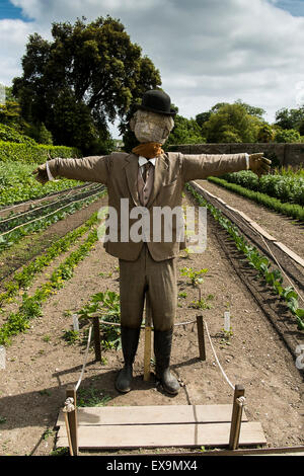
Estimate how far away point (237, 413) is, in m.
1.837
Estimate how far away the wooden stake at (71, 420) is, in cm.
177.6
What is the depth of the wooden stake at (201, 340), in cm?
291.4
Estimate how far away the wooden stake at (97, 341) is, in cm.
286.9
